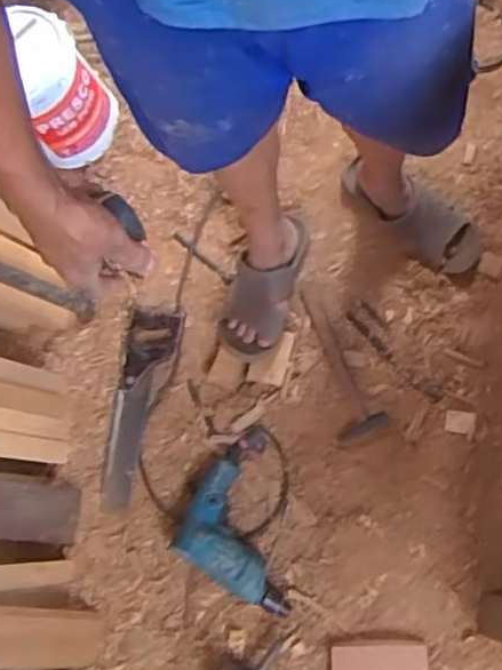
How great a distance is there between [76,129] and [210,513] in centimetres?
66.8

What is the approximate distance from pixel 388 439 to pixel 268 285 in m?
0.324

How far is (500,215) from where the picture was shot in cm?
127.6

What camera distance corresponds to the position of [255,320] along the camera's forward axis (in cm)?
120.8

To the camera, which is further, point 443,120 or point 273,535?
point 273,535

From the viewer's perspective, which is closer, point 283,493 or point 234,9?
point 234,9

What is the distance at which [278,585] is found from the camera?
114.9 centimetres

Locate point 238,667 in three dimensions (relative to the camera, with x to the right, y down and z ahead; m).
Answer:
(-0.016, 0.510, 1.105)

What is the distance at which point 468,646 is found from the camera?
3.521ft

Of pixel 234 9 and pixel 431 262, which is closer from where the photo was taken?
pixel 234 9

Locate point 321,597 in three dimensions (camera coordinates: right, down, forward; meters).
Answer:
(0.115, 0.419, 1.140)

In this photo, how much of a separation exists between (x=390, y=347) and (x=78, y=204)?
724 mm

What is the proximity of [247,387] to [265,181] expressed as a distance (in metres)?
0.344

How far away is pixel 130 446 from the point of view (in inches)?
48.69

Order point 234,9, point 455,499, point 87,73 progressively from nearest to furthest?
1. point 234,9
2. point 455,499
3. point 87,73

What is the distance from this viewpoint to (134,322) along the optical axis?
1.286 metres

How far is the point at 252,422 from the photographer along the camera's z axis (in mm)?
1236

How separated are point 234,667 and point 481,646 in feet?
1.247

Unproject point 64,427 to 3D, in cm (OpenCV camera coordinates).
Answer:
(-29.2, 15.1, 121.6)

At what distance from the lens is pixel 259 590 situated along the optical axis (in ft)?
3.656

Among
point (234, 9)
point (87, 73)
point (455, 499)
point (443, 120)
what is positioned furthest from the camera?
point (87, 73)

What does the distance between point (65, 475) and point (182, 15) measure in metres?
0.817

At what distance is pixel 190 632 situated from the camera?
1140mm
